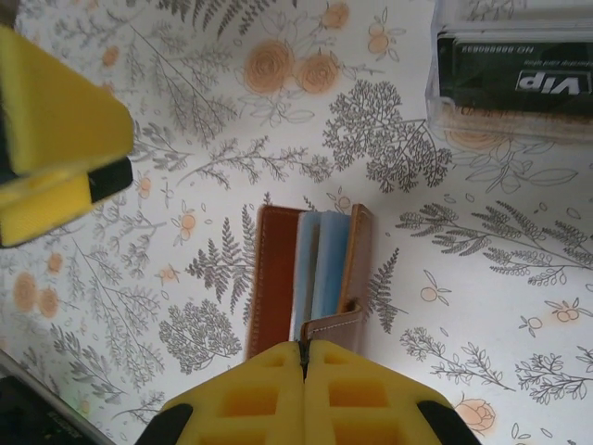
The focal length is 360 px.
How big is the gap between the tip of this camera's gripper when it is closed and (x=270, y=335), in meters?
0.08

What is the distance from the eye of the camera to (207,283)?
26.8cm

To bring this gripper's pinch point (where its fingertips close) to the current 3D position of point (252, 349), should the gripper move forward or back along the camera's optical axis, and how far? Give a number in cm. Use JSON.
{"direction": "forward", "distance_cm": 8.0}

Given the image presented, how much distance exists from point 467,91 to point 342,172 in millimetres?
83

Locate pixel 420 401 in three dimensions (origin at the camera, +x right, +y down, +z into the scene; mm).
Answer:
(21, 31, 63)

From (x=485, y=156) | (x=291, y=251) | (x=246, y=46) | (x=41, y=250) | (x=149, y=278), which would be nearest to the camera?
(x=291, y=251)

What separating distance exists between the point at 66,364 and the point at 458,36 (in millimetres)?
393

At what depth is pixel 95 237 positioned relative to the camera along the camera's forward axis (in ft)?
1.06

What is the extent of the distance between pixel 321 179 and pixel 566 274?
14.2cm

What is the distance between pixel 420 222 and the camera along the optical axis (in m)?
0.21

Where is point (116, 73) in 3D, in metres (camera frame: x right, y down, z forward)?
(-0.168, -0.136, 0.329)

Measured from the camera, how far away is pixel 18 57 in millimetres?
84

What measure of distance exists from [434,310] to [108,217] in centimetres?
27.6

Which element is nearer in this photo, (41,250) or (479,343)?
(479,343)

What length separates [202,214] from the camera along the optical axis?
0.28 metres

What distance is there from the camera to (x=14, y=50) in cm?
8.4

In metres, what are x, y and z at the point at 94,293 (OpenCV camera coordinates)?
(-0.181, 0.063, 0.319)

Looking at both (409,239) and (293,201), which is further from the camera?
(293,201)

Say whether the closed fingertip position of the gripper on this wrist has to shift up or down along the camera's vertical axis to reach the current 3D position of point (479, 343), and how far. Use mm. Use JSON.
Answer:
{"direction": "down", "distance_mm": 29}

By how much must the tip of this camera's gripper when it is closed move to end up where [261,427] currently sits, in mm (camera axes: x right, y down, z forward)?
(-7, -2, -34)

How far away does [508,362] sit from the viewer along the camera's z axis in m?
0.18

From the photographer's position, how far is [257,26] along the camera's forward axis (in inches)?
10.51

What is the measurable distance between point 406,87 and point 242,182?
126mm

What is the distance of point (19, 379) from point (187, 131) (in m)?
0.30

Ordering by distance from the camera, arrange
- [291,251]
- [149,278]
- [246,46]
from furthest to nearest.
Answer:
1. [149,278]
2. [246,46]
3. [291,251]

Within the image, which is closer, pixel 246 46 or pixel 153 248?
pixel 246 46

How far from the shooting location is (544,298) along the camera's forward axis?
180 mm
